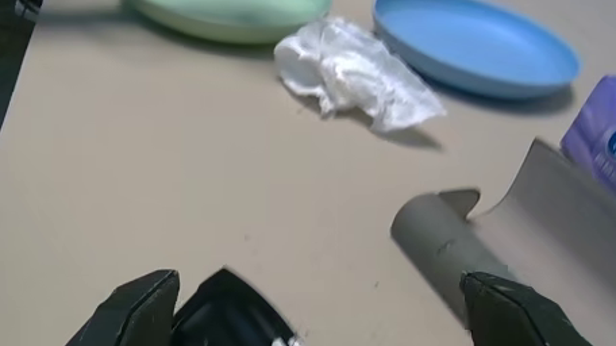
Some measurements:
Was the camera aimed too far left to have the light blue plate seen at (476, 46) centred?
yes
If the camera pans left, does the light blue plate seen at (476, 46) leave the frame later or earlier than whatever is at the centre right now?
earlier
